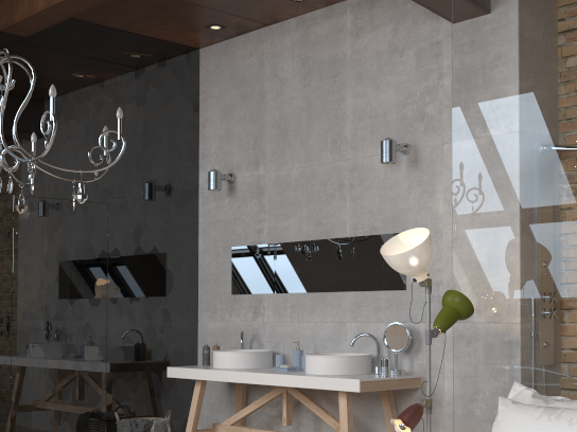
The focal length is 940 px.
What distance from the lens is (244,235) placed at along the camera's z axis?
737 cm

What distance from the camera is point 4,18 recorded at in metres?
6.80

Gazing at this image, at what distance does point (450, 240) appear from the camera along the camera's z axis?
5.82 m

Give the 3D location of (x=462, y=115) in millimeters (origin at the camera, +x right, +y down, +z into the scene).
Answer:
(933, -535, 5023)

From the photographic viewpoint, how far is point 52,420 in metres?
6.84

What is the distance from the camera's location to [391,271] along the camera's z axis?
20.2 feet

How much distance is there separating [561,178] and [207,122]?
12.8 ft

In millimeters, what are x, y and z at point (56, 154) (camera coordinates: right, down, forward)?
(-1682, -445, 7059)

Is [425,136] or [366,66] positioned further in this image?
[366,66]

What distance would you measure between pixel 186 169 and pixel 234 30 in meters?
1.19

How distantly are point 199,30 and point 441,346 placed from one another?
325 centimetres

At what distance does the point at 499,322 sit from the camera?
4.73 meters

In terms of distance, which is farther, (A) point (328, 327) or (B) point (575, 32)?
(A) point (328, 327)

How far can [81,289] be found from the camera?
23.3 feet

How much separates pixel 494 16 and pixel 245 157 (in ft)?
9.65

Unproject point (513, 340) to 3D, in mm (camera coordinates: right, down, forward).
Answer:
(1137, 628, 4654)

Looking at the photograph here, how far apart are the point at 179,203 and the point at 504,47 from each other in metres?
3.58

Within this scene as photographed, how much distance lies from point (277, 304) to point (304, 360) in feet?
2.26

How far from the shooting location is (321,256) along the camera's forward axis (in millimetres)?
6680

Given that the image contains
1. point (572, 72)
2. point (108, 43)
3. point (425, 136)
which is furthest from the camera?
point (108, 43)

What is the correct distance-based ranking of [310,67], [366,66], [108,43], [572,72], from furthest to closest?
[108,43]
[310,67]
[366,66]
[572,72]

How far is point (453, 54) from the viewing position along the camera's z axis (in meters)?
5.11

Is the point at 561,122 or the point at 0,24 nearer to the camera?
the point at 561,122
